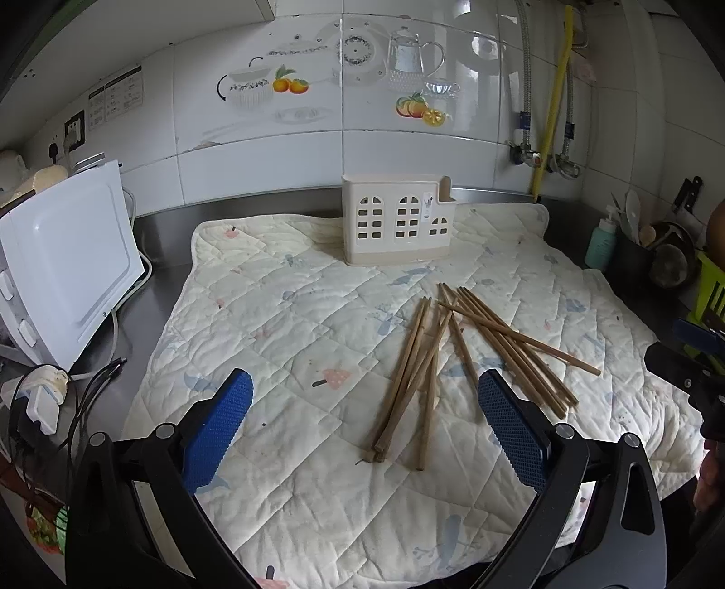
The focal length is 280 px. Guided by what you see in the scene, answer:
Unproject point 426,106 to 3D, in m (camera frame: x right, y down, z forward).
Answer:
(0.116, -0.356, 0.438)

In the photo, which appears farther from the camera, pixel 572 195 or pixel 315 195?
pixel 572 195

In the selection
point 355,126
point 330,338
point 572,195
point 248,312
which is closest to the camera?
point 330,338

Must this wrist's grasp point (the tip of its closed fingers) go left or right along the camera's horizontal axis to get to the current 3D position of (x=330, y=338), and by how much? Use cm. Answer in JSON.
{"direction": "left", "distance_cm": 3.9}

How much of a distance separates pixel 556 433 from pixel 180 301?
467 millimetres

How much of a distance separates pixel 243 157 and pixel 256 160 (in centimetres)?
2.8

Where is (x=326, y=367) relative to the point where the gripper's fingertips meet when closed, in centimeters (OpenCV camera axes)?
(-3.9, 4.1, 14.5)

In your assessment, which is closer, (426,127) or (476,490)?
(476,490)

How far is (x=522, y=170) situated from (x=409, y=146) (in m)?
0.286

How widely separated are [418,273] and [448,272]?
0.055 m

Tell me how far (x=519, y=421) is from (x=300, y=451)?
18.3cm

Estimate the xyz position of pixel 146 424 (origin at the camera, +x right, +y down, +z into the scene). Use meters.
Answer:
(-0.217, 0.130, 0.189)

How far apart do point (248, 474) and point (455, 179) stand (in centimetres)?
59.4

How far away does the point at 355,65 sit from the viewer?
14.89 inches

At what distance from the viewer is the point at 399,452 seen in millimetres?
198

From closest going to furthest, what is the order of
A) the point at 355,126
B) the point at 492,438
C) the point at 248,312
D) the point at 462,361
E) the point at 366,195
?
the point at 492,438, the point at 462,361, the point at 248,312, the point at 366,195, the point at 355,126

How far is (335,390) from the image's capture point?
0.828ft

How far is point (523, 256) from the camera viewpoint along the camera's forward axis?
1.671 ft

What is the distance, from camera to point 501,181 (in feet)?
1.779

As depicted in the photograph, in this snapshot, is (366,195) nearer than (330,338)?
No

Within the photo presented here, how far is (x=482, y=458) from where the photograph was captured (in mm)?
186

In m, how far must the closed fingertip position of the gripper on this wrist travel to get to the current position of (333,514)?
0.127

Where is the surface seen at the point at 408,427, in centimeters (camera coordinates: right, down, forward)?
(3.7, 11.6, 21.8)

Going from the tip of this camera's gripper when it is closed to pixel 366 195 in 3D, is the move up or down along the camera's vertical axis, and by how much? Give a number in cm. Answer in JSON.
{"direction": "up", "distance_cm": 18.2}

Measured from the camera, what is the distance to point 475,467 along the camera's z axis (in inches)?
7.10

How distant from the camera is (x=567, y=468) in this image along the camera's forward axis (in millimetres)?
46

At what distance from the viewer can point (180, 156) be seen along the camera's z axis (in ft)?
1.333
